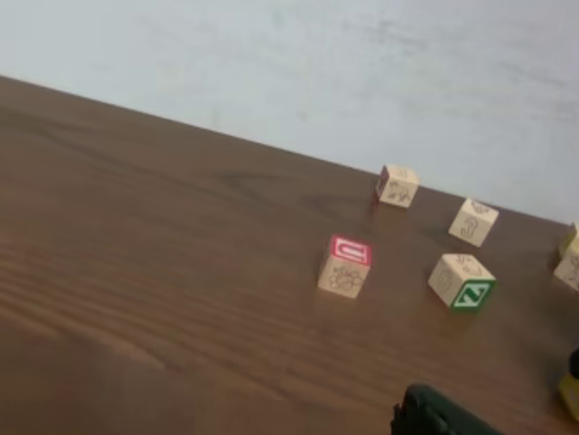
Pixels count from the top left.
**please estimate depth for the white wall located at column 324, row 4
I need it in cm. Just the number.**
55.0

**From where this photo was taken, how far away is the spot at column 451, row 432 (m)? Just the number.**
0.082

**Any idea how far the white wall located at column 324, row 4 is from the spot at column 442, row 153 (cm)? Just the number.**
19.9

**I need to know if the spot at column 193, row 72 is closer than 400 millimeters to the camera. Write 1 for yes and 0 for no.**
0

